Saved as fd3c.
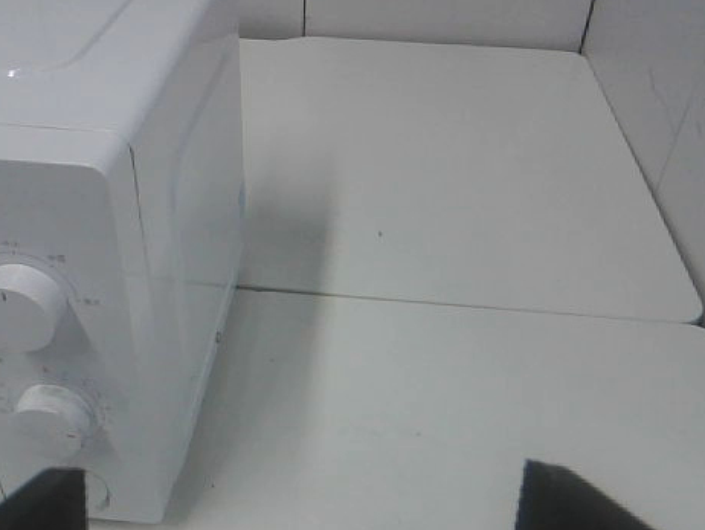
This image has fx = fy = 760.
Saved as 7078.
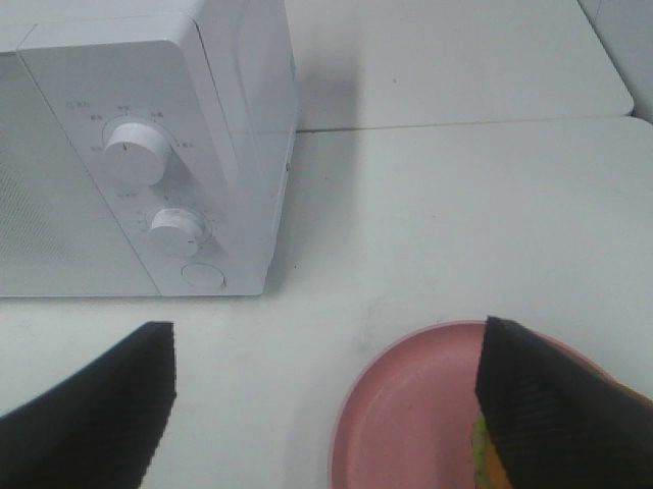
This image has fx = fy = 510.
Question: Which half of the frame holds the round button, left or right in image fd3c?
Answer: Left

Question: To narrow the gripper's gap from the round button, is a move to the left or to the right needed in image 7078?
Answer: Left

